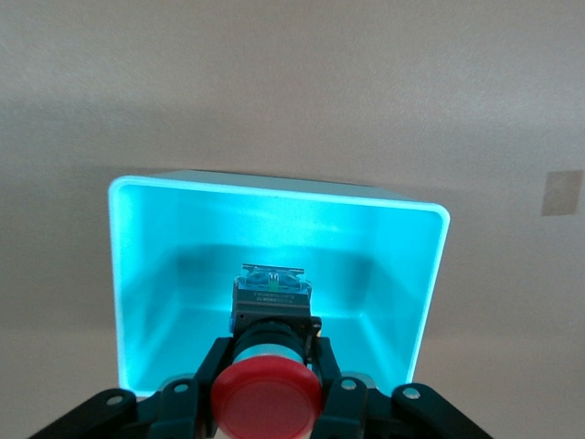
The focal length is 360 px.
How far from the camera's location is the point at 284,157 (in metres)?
0.214

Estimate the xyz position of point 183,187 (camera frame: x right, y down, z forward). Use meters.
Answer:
(-0.046, -0.015, 0.145)

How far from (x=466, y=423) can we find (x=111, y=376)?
243mm

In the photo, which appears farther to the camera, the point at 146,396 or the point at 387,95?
the point at 387,95

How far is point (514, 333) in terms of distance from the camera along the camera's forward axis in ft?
0.851

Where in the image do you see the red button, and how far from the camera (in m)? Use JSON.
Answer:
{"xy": [267, 401], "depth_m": 0.112}

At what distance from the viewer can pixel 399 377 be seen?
183 millimetres

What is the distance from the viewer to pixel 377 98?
0.678 ft

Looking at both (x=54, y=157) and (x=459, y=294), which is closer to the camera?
(x=54, y=157)

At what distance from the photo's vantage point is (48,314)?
0.235m

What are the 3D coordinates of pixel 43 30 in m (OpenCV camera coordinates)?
(-0.134, -0.103, 0.188)

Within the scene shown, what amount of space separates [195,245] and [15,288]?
122mm

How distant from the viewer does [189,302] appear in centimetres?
23.6

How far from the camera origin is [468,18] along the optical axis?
19.7cm

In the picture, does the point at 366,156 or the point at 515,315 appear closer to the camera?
the point at 366,156

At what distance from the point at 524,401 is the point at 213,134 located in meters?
0.308

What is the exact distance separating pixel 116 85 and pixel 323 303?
0.184m

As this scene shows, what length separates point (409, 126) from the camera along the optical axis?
21.2 cm
